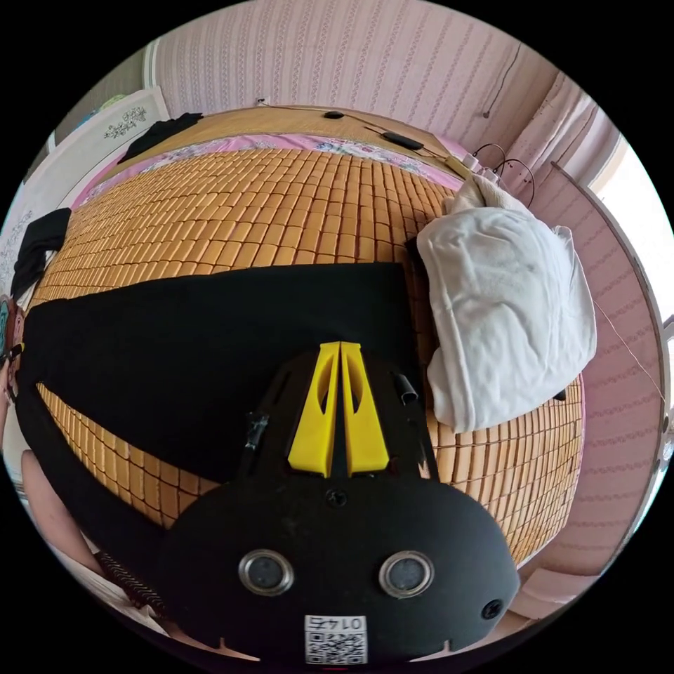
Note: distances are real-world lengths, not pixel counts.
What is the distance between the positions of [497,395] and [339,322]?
14.5cm

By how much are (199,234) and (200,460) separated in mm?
246

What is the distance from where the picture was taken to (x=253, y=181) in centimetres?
23.4

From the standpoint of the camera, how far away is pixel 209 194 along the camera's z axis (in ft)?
0.702

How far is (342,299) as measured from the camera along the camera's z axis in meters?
0.176

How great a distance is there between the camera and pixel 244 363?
0.145m

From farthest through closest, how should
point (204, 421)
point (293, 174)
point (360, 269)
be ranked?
point (293, 174)
point (360, 269)
point (204, 421)

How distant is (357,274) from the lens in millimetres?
187

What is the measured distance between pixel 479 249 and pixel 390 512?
7.61 inches

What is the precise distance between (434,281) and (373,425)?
0.476 ft

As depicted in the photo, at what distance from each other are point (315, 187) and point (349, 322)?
235mm

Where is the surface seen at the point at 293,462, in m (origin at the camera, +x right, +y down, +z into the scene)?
(-0.015, 0.039, 0.058)

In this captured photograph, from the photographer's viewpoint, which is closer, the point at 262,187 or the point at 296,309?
the point at 296,309

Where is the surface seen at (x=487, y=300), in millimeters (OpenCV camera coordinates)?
(122, -36, 133)

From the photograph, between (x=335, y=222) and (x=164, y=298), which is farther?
(x=335, y=222)

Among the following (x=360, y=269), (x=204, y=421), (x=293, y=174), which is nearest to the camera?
(x=204, y=421)

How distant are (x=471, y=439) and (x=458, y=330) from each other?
10.8 centimetres

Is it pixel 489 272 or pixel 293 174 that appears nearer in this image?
pixel 489 272

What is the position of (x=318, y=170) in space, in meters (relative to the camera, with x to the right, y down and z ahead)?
(-0.037, -0.305, 0.264)

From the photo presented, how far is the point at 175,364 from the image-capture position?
0.442 ft

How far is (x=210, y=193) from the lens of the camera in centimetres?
21.6

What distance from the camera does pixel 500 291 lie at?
0.420 feet

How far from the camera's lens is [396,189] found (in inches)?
10.76
